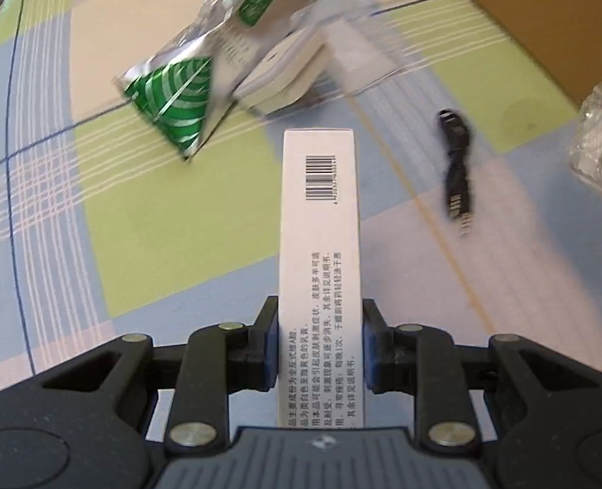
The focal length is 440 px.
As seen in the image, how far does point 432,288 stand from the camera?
0.265 metres

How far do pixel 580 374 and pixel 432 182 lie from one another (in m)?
0.230

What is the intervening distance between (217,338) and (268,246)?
17.7 centimetres

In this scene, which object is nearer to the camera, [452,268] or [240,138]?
[452,268]

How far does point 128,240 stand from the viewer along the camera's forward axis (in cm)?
29.0

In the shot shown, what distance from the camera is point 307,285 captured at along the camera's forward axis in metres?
0.139

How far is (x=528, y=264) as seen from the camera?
264 millimetres

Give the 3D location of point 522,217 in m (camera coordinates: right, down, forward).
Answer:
(0.151, -0.016, 0.276)

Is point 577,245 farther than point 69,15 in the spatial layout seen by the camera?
No

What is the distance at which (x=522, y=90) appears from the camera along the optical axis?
31.4 cm

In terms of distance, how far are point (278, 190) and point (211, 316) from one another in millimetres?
95

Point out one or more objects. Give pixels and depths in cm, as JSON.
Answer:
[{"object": "silver-green packet", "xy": [208, 55], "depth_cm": 29.2}, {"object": "counter", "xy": [54, 203], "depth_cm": 30.4}]

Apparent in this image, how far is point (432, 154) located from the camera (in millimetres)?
298

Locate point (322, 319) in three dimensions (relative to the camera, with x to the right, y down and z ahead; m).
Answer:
(0.006, 0.023, 0.135)

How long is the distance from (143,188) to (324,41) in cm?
16.5

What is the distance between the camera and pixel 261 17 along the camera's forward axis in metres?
0.310

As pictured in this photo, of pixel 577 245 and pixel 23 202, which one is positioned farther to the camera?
pixel 23 202

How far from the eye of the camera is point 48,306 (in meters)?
0.276
